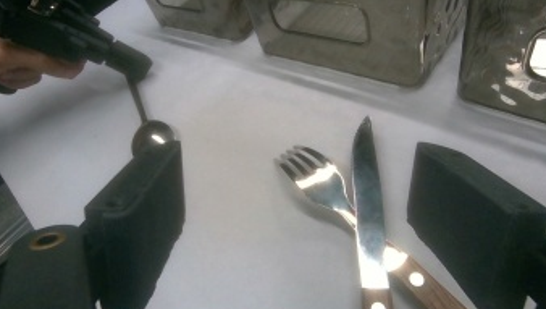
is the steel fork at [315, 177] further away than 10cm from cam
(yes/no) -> Yes
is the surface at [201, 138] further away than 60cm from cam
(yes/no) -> No
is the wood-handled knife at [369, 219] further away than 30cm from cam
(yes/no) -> No
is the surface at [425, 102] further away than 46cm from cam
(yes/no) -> No
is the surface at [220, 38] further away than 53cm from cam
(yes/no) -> No
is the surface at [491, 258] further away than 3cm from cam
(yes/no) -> Yes
